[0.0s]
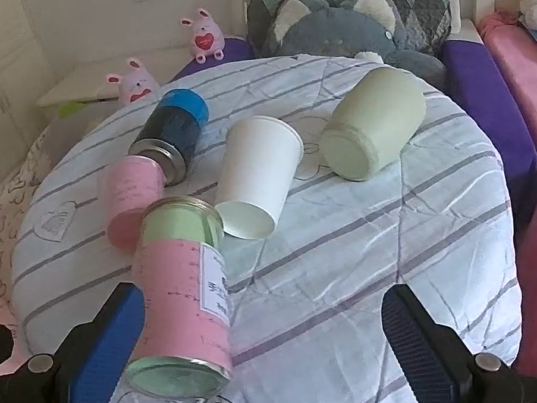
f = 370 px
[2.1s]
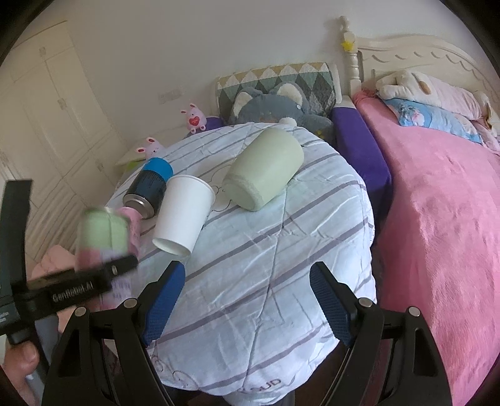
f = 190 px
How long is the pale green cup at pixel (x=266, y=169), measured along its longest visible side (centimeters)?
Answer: About 12.3 centimeters.
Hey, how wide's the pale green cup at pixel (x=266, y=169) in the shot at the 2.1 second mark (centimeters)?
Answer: About 7.4 centimeters.
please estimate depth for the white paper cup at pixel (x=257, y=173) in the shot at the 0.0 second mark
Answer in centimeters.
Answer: About 28.7 centimeters.
